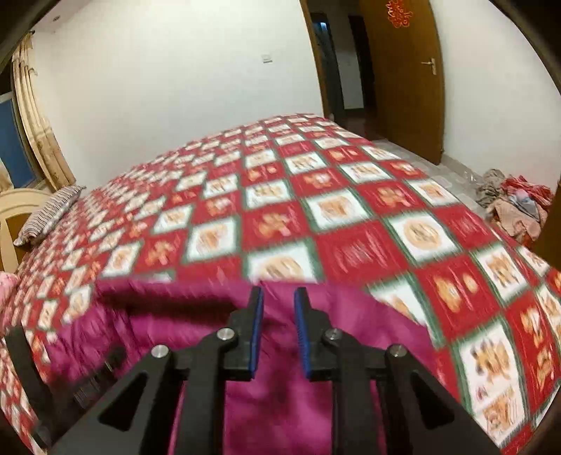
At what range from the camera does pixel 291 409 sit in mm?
118

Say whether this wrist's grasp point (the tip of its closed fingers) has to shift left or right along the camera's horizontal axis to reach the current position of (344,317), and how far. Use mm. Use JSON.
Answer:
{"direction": "right", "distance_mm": 55}

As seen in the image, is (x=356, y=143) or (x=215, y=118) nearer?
(x=356, y=143)

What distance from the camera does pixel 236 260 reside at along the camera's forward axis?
272 mm

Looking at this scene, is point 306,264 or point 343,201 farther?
point 343,201

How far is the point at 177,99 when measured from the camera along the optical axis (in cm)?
140.0

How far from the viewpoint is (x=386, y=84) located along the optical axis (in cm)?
160.4

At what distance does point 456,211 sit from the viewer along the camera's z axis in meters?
0.245

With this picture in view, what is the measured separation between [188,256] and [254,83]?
5.936ft

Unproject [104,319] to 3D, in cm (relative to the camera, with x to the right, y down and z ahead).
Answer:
(-20.3, 9.7, 18.4)

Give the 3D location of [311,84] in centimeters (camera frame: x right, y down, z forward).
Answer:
(33.9, -141.7, 157.9)

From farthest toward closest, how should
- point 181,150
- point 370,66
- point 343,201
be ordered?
1. point 370,66
2. point 181,150
3. point 343,201

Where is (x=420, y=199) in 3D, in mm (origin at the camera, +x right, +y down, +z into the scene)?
(233, -63, 281)

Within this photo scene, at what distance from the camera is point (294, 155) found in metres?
0.488

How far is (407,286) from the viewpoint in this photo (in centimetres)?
18.8

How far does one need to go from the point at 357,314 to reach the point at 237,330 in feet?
0.368

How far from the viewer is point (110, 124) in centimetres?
129.2

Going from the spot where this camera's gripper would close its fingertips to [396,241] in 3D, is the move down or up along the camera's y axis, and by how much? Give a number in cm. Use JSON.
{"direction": "up", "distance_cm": 3.3}

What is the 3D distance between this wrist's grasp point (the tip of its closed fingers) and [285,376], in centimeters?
7.0

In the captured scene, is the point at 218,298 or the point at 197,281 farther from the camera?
the point at 197,281

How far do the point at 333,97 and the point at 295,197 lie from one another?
11.756 ft

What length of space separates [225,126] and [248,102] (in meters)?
0.288

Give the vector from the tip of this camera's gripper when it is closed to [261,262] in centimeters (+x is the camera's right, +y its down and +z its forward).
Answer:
(-1.6, -0.8, 13.3)

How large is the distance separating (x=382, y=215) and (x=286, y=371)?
234 millimetres

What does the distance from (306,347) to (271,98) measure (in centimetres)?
199.3

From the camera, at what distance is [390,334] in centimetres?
13.3

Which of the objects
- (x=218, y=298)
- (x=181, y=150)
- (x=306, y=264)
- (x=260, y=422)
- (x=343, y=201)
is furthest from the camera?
(x=181, y=150)
